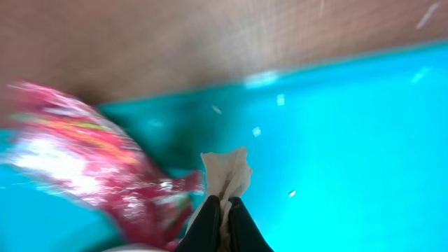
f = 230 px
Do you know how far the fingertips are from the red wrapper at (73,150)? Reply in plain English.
Right now, the red wrapper is 4.3 inches from the gripper tips.

